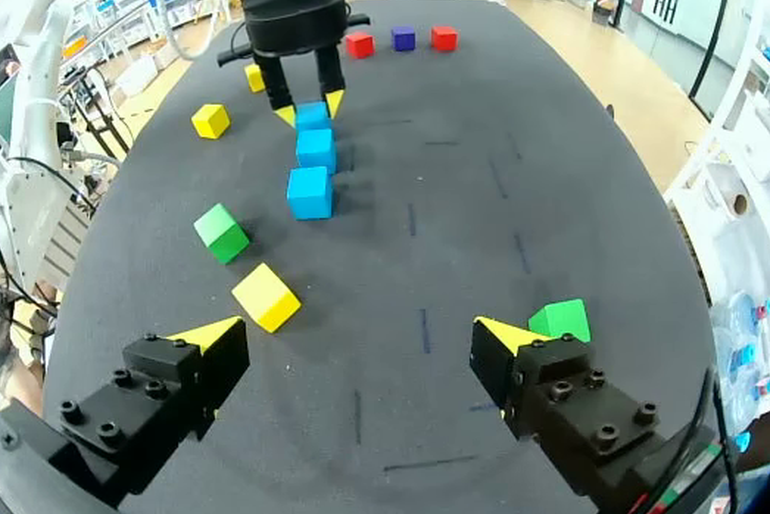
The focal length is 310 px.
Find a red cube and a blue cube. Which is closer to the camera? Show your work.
Red cube: pixel (358, 43), depth ~ 39.5 cm
Blue cube: pixel (309, 183), depth ~ 23.5 cm
Comparison: 23.5 < 39.5
Answer: blue cube
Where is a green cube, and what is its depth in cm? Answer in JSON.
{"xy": [221, 234], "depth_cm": 21.4}
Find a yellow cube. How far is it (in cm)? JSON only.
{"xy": [264, 296], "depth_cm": 18.3}
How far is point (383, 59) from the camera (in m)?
0.405
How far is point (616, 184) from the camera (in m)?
0.249
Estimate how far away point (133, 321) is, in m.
0.202
